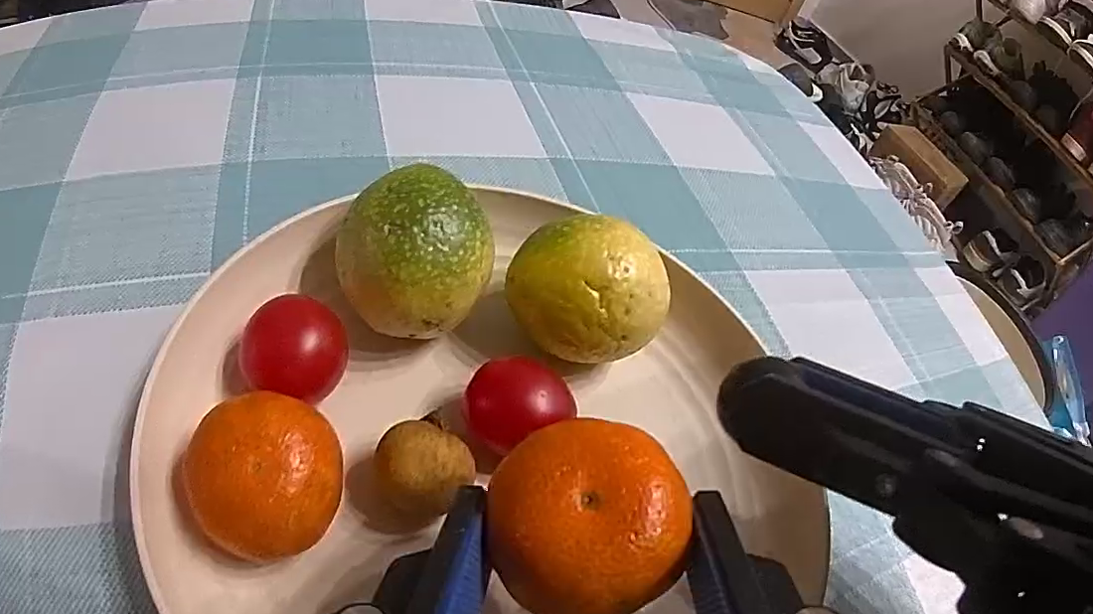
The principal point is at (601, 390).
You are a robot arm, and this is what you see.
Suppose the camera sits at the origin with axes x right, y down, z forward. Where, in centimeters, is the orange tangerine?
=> (0.0, 3.0, 10.3)
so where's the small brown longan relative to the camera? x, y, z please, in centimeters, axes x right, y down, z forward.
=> (-4.0, 2.9, 14.4)
